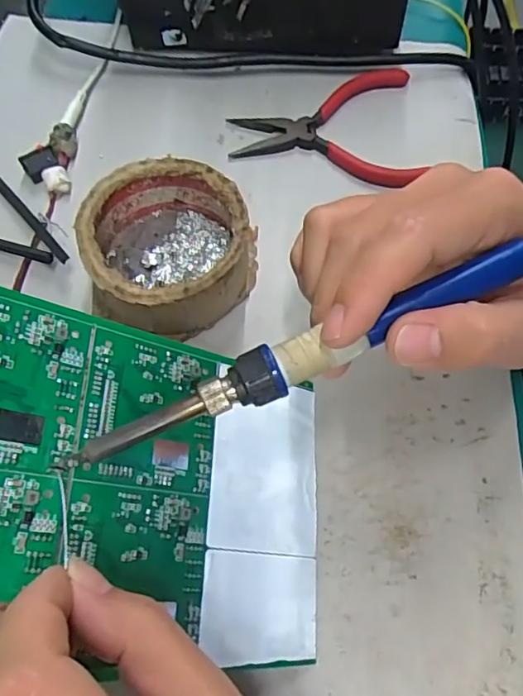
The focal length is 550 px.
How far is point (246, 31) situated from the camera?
14.10 inches

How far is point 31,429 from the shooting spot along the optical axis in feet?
0.64

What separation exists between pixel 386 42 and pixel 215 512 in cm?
32.4

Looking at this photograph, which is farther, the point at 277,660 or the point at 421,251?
the point at 277,660

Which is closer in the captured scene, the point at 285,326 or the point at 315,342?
the point at 315,342

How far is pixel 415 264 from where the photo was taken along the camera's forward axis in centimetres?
18.0

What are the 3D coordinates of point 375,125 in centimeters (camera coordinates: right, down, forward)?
(7.4, -14.5, 35.8)

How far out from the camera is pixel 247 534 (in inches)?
9.31

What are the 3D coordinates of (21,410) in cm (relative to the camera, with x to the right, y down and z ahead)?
(-8.4, 2.2, 19.3)

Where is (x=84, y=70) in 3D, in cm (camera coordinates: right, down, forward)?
(-11.7, -18.4, 36.6)

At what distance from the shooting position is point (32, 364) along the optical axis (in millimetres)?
200

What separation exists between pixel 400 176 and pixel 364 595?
235 mm

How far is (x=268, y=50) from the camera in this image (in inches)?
14.56

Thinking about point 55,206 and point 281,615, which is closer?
point 281,615

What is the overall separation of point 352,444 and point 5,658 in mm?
183

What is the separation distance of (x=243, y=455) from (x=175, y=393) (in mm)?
43

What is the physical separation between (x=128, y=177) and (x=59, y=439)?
14.9 centimetres

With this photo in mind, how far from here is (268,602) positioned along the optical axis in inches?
9.15

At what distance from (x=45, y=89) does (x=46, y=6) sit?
63mm

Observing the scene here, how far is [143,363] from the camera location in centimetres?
23.0

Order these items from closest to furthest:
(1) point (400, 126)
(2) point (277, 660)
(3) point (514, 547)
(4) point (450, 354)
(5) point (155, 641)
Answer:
1. (5) point (155, 641)
2. (4) point (450, 354)
3. (2) point (277, 660)
4. (3) point (514, 547)
5. (1) point (400, 126)

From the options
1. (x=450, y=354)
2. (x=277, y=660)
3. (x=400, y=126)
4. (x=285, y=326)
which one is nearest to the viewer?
(x=450, y=354)

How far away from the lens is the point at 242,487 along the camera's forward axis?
0.793 ft
